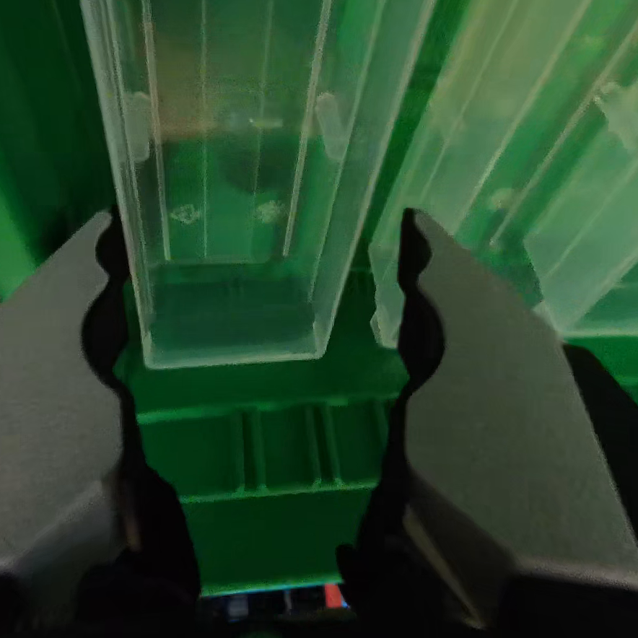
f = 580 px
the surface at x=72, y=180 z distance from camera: 13.2 cm.
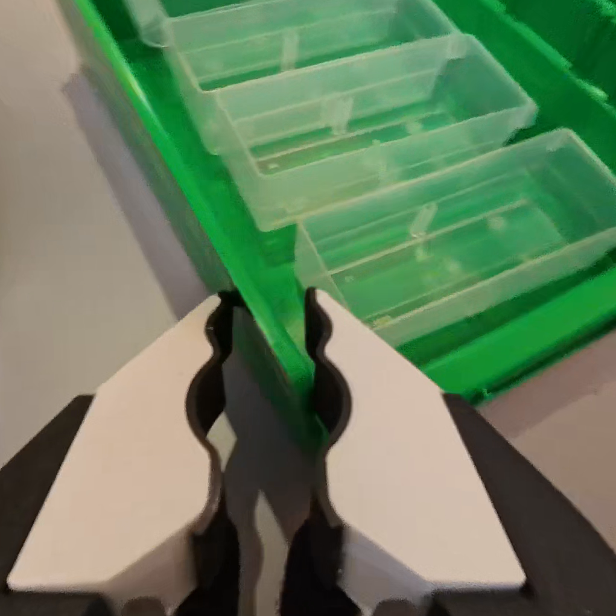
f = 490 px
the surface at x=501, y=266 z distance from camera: 23.5 cm.
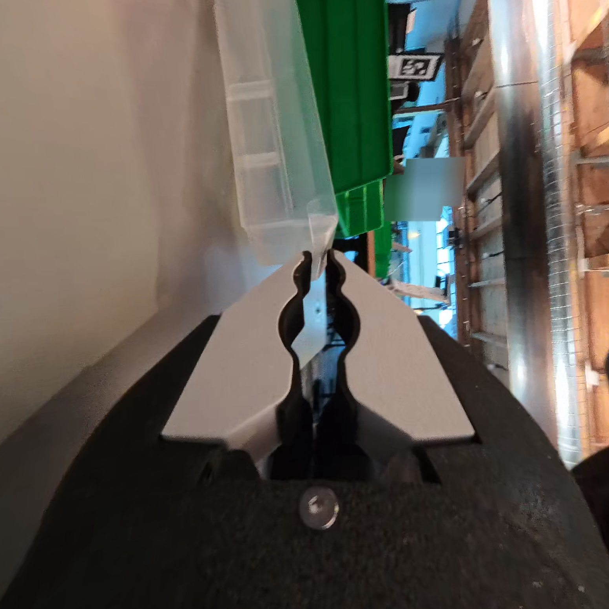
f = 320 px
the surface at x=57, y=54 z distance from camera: 8.7 cm.
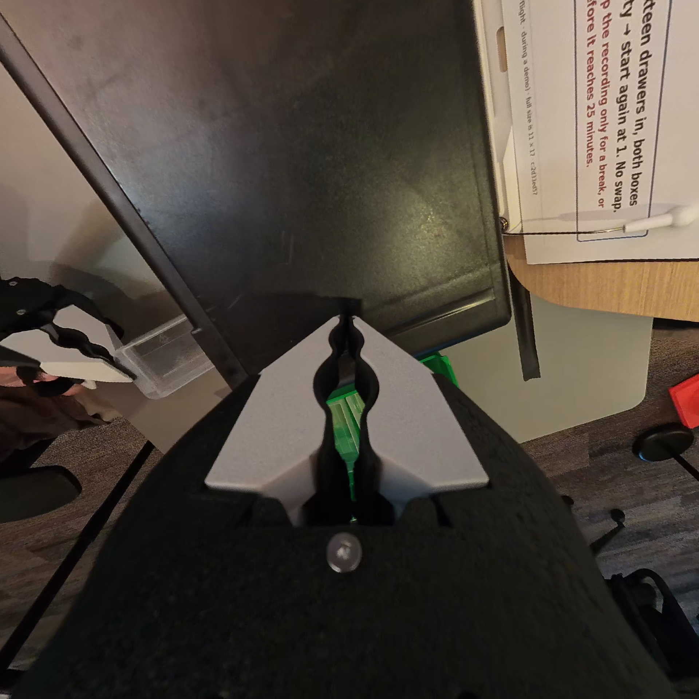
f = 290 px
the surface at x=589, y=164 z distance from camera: 16.9 cm.
